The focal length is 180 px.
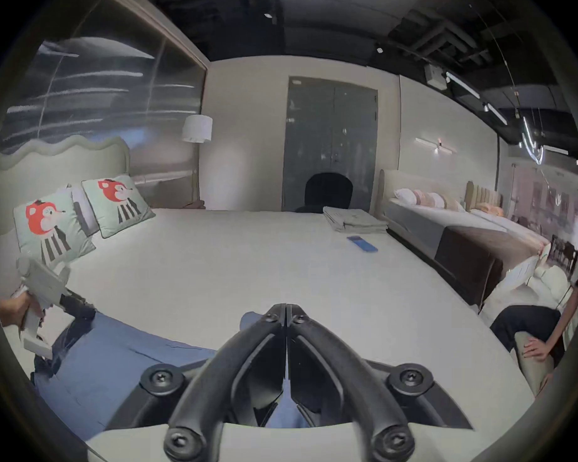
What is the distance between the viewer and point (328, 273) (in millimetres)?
496

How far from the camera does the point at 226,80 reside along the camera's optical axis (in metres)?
2.051

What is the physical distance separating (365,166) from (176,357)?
9.693ft

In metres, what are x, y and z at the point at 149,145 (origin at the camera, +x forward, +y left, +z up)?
(1.365, 1.481, 0.899)

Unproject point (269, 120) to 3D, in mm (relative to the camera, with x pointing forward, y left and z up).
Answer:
(2298, 294, 1638)

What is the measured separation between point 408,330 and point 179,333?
45.7 centimetres

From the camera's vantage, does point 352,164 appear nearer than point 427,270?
No

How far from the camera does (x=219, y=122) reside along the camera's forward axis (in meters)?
2.293

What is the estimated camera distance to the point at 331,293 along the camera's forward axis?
0.413 meters

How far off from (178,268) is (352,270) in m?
0.529

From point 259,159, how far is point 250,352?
270.9 cm

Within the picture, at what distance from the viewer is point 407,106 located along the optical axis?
2082mm

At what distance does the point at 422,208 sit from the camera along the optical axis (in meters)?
1.877

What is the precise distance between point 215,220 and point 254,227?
0.243 m

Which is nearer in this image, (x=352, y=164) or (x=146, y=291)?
(x=146, y=291)

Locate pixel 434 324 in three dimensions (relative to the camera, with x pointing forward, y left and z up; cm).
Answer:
(28.1, -33.3, -21.6)

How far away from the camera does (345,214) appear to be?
1016mm

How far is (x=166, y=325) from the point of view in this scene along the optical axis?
0.879 feet

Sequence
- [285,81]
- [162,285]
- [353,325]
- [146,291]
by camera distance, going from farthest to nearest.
1. [285,81]
2. [162,285]
3. [146,291]
4. [353,325]

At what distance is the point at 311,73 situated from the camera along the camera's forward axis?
2.016 metres

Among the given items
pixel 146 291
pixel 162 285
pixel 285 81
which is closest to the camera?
pixel 146 291

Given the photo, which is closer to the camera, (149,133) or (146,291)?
(146,291)

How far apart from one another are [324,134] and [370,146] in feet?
2.473
